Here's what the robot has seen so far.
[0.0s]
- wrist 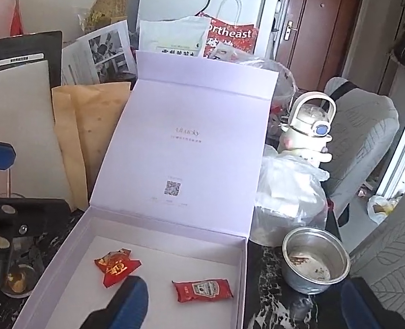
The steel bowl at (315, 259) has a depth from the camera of 418 mm.
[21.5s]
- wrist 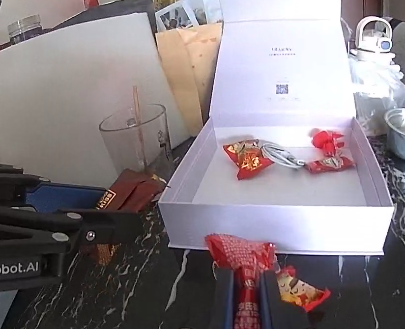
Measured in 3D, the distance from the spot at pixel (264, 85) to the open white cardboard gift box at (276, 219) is 269 mm.
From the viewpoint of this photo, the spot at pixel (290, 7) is 495 mm away.
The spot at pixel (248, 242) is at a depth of 134 mm.
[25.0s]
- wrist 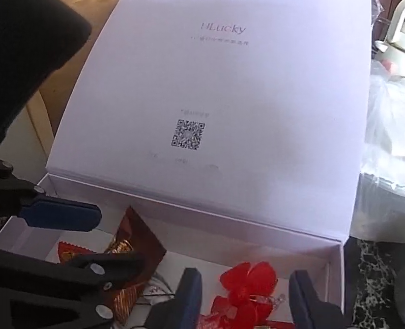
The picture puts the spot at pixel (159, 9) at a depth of 236 mm.
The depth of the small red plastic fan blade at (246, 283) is 171 mm.
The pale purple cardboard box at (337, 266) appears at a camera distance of 154 mm.
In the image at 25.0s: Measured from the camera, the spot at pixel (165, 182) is 193 mm away.
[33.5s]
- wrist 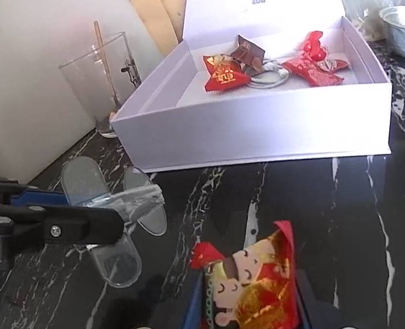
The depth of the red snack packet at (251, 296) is 96 mm.
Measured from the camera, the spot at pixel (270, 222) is 189 mm away.
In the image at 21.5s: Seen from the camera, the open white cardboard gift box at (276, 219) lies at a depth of 262 mm.
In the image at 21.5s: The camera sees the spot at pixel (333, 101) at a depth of 420 mm.
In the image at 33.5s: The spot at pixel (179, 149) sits 252 mm from the camera.
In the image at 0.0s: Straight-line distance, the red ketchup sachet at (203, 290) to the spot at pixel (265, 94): 307 mm.
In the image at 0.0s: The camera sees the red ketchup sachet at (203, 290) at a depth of 356 mm.
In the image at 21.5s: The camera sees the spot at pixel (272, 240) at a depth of 276 mm.
